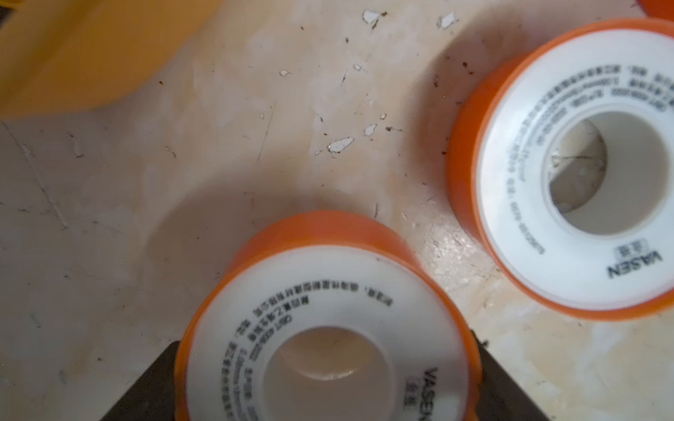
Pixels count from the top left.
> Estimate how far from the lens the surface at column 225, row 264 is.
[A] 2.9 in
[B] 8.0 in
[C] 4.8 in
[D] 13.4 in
C
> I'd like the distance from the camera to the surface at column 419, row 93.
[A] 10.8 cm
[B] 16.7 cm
A
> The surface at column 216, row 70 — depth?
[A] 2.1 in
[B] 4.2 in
B
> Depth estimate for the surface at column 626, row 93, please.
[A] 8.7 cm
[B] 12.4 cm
A
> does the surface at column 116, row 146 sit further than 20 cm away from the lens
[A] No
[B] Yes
A
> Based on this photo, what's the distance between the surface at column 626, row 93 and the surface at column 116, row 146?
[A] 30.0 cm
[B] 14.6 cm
B
